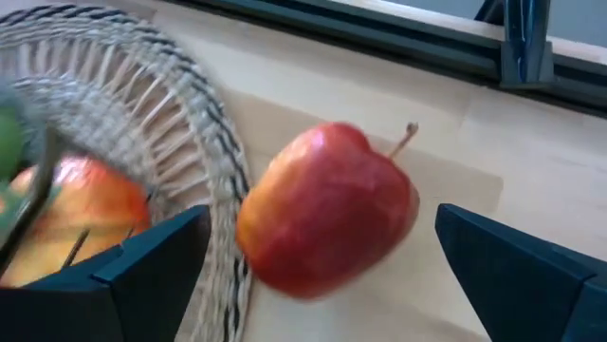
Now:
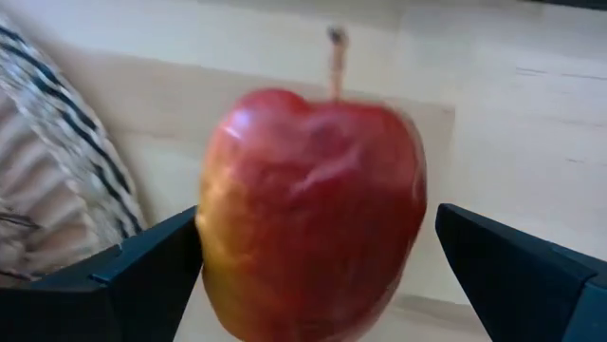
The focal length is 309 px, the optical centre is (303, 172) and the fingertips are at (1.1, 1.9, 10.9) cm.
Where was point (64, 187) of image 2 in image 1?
[203, 185]
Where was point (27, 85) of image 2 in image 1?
[200, 112]
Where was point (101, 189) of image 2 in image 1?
[230, 193]
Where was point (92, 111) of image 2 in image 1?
[239, 137]
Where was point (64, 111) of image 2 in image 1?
[220, 134]
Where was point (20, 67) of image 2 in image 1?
[198, 100]
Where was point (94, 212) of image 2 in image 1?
[219, 209]
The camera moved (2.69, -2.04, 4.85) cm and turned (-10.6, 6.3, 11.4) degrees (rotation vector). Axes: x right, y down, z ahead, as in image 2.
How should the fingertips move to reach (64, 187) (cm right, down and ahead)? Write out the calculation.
In image 1: (203, 185)
Lens distortion: small
With the camera's turn undone = (203, 185) rotated by (10.6, -6.3, -11.4) degrees = (163, 151)
Shift in x = 163 − 64 = 99 px
Pixels from centre = 163 − 303 = -140 px
Depth = (focal length × move right − pixels from centre × move ahead) / shift = (309 × 2.69 − (-140) × 4.85) / 99 = (831.21 − (-679)) / 99 = 1510.21 / 99 = 15.3 cm
Right of the camera ≈ -12.0 cm
Down from the camera ≈ 0.8 cm
Offset = (right, down, depth) − fingertips = (-12.0, 0.8, 15.3) − (1.1, 1.9, 10.9) = (-13.1, -1.1, 4.4) cm
Is that point where the fingertips would close? no
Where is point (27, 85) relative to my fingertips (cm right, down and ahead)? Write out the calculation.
In image 1: (200, 112)
Lens distortion: small
With the camera's turn undone = (200, 112) rotated by (10.6, -6.3, -11.4) degrees = (137, 74)
Shift in x = 137 − 27 = 110 px
Pixels from centre = 137 − 303 = -166 px
Depth = (focal length × move right − pixels from centre × move ahead) / shift = (309 × 2.69 − (-166) × 4.85) / 110 = (831.21 − (-805.1)) / 110 = 1636.31 / 110 = 14.9 cm
Right of the camera ≈ -13.5 cm
Down from the camera ≈ -4.2 cm
Offset = (right, down, depth) − fingertips = (-13.5, -4.2, 14.9) − (1.1, 1.9, 10.9) = (-14.6, -6.1, 4.0) cm
Is that point where the fingertips would close? no
